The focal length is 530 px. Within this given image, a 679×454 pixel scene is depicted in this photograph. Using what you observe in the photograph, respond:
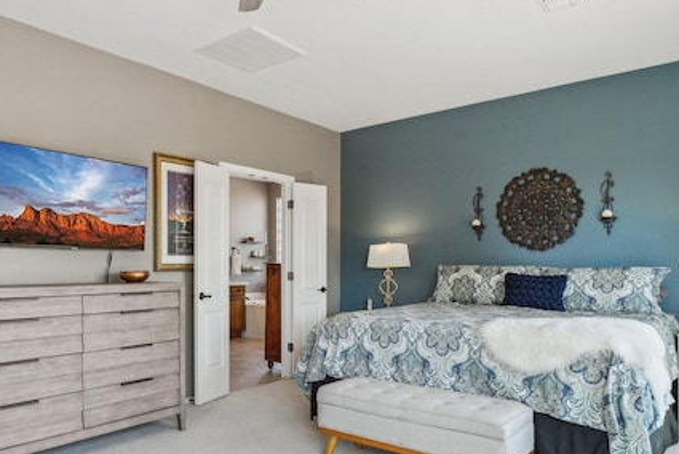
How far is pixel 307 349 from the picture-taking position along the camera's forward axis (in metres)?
3.79

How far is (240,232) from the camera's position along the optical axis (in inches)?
344

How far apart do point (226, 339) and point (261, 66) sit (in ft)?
7.64

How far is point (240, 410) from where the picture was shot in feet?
13.6

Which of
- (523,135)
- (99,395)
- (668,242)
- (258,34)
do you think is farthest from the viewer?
(523,135)

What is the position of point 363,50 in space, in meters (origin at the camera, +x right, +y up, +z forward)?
(0.16, 1.30, 4.04)

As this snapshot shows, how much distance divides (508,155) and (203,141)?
9.49 ft

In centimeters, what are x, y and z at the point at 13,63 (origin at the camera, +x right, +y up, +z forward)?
(-213, 106, 336)

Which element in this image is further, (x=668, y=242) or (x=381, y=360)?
(x=668, y=242)

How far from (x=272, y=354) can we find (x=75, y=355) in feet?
9.43

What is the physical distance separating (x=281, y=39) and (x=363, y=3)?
72 centimetres

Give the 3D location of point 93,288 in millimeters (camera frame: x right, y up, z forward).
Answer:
(-1520, -380, 3122)

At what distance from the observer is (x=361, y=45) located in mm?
3956

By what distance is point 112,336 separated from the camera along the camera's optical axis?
3.21 m

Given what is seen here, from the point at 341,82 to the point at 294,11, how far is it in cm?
135

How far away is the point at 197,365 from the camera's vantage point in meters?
4.24

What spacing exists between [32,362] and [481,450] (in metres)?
2.45

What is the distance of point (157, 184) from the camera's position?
4181 mm

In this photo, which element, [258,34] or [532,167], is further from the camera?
[532,167]

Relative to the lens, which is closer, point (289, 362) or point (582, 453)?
point (582, 453)

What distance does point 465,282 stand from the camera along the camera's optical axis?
4985mm

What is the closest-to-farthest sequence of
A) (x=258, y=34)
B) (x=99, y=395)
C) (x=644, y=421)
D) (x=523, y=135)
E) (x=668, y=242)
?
(x=644, y=421)
(x=99, y=395)
(x=258, y=34)
(x=668, y=242)
(x=523, y=135)

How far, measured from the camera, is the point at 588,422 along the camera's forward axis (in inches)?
107
